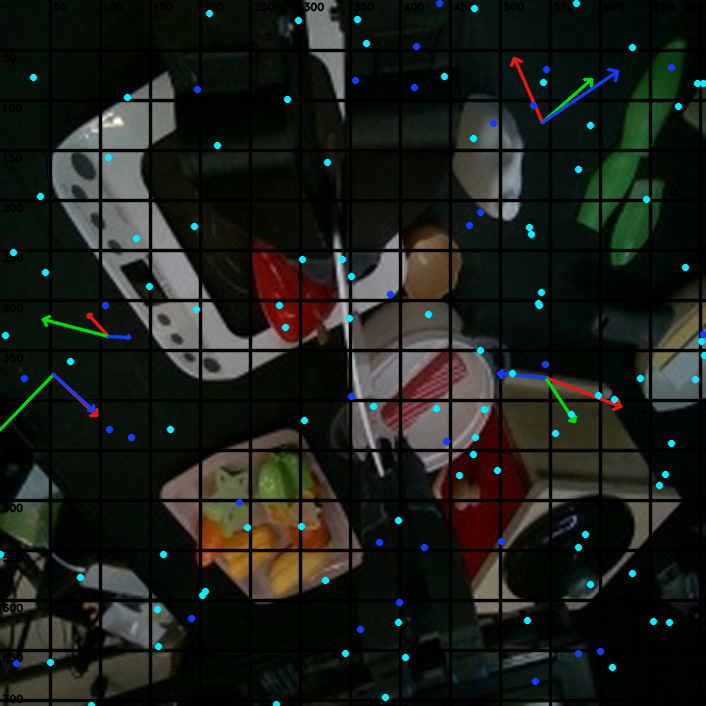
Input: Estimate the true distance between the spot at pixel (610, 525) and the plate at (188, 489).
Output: Looks like 33.6cm.
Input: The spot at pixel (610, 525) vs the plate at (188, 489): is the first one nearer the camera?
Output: Yes
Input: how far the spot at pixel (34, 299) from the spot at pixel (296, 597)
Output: approx 37.3cm
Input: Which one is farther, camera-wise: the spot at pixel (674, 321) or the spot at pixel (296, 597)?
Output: The farther one is the spot at pixel (296, 597).
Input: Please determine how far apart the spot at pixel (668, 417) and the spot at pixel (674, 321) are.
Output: Straight line: 15.4cm.
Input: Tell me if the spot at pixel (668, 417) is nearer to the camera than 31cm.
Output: No
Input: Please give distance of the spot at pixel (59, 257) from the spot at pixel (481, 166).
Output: 24.8cm
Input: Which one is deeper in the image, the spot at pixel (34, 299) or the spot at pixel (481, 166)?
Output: The spot at pixel (34, 299) is the more distant one.
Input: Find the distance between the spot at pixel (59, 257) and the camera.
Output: Looks like 25.7cm.
